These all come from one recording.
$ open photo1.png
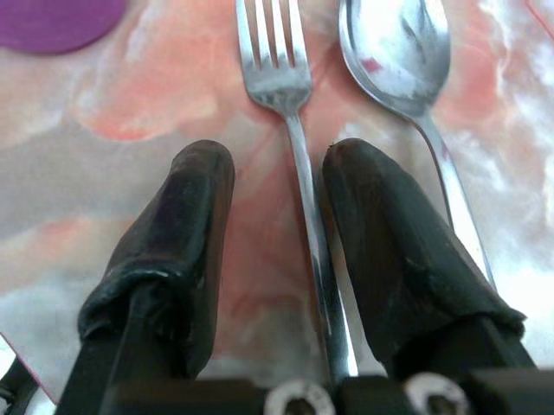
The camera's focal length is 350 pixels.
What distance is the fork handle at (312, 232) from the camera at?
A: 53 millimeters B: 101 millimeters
B
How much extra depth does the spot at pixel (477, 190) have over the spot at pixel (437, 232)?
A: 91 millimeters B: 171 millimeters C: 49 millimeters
C
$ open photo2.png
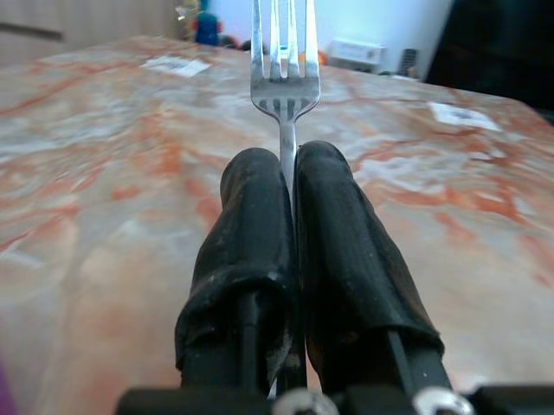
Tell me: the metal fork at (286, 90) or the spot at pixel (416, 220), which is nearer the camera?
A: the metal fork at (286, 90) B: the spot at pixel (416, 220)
A
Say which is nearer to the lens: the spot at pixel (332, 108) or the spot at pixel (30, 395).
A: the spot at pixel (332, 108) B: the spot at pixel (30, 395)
B
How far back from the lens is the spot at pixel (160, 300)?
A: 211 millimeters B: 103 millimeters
A
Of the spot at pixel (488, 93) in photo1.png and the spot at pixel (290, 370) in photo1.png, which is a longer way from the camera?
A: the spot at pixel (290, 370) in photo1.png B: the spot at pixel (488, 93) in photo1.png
B
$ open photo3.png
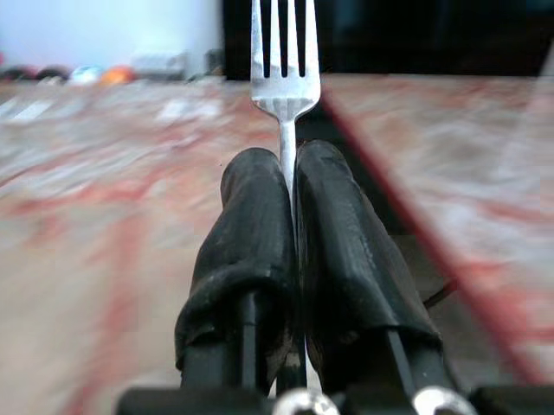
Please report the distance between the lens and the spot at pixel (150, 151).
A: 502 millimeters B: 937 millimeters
A
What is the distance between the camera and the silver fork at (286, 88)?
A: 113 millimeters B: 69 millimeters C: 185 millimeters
A
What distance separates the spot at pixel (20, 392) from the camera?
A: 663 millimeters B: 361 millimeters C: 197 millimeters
C
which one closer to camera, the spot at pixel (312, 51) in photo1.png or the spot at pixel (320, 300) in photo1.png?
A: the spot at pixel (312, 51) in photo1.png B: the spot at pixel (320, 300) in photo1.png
B
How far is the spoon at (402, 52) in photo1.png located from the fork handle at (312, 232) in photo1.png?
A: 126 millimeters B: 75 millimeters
B
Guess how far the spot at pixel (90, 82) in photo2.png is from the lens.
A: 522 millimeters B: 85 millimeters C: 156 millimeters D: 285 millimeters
A
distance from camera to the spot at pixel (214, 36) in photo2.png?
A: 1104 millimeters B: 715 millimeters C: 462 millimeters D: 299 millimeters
A
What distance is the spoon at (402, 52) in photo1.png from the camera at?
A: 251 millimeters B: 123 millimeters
B
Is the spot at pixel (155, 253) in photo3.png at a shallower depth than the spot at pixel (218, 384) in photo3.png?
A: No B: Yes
A
